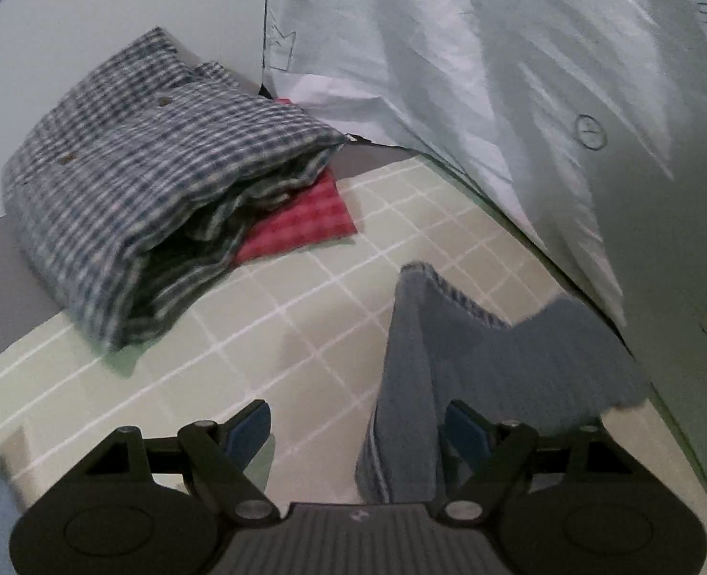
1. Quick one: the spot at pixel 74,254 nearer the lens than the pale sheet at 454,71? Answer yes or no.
yes
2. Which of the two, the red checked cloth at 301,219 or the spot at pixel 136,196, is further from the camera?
From the camera's viewpoint, the farther of the red checked cloth at 301,219 and the spot at pixel 136,196 is the red checked cloth at 301,219.
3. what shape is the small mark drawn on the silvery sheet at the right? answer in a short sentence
it's a circle with a short line inside it.
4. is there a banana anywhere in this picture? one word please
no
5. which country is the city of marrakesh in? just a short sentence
marrakesh is in morocco.
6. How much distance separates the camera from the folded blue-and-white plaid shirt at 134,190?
Measured from the camera, the folded blue-and-white plaid shirt at 134,190 is 16.9cm away.
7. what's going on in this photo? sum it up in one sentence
a black two-fingered gripper is held over a pale surface with a grid of white lines, where a plaid fabric bundle, a bit of red checked cloth and a crumpled grey-blue cloth are lying near a silvery-white sheet.
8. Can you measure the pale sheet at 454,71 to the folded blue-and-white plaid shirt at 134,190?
The real-world distance between the pale sheet at 454,71 and the folded blue-and-white plaid shirt at 134,190 is approximately 28.4cm.
